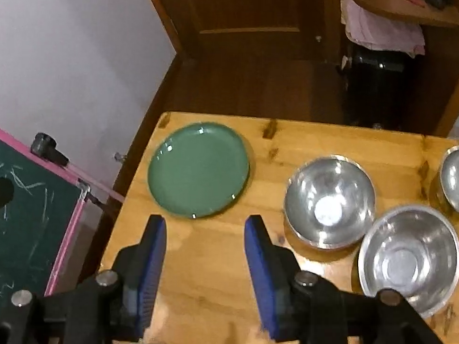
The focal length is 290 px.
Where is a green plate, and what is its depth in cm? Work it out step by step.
Position in the image: (199, 168)
Endpoints: (148, 182), (247, 158)
Apparent size = √((247 - 148)² + (182 - 158)²) = 102 px
True size ≈ 17.4 cm
Depth = focal length × true size / apparent size = 290 × 17.4 / 102 = 49.5 cm
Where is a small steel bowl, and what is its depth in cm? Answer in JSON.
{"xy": [331, 194], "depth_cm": 36.0}
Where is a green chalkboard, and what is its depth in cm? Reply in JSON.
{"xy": [10, 239], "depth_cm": 54.7}
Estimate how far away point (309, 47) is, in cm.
135.4
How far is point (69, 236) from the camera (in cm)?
66.4
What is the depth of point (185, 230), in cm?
44.5
